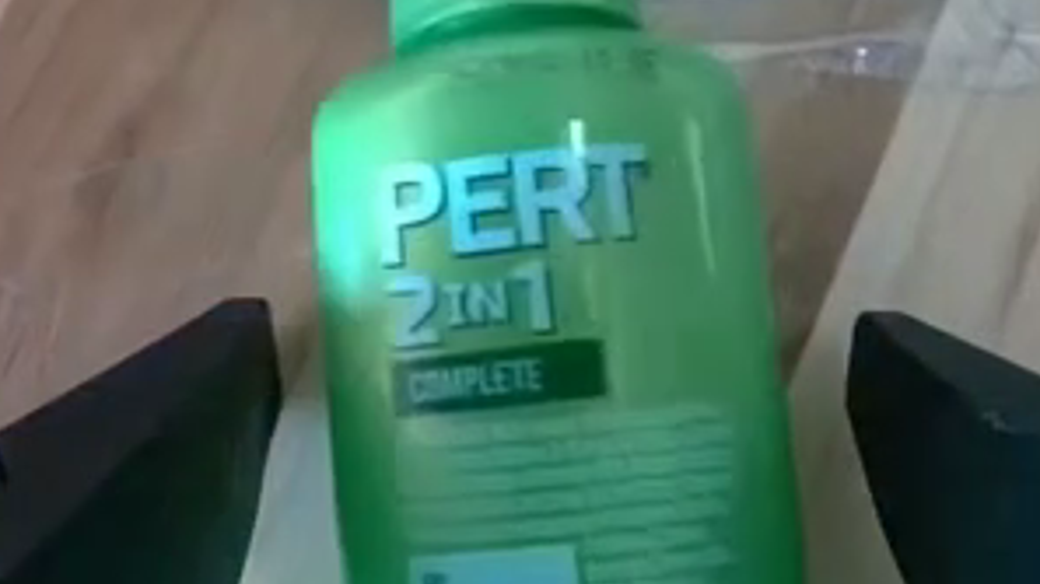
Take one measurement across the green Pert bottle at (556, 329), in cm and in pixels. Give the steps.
True size ≈ 3.6 cm
Edges: (323, 345), (770, 316)
Apparent size = √((770 − 323)² + (345 − 316)²) = 448 px
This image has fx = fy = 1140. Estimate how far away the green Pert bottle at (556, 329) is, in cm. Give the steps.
Depth = focal length × true size / apparent size = 1140 × 3.6 / 448 = 9.2 cm
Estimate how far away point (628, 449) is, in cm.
8.5
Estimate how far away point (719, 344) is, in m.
0.087
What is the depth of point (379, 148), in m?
0.090
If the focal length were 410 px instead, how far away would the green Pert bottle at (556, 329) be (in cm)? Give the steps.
Depth = focal length × true size / apparent size = 410 × 3.6 / 448 = 3.3 cm
